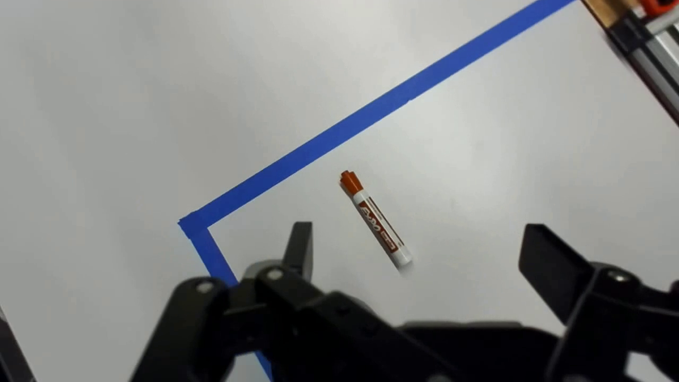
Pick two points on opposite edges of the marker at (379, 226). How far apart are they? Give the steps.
Physical span ~ 12.4 cm
Edges: (342, 172), (406, 265)
Apparent span = sqrt((406 - 342)**2 + (265 - 172)**2) = 113 px
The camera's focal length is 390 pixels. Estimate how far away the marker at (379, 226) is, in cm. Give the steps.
Depth = focal length * physical span / apparent span = 390 * 12.4 / 113 = 42.8 cm
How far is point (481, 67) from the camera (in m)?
0.442
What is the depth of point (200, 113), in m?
0.468
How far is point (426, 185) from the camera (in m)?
0.435
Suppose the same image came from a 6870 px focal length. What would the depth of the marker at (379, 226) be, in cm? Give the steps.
Depth = focal length * physical span / apparent span = 6870 * 12.4 / 113 = 753.9 cm
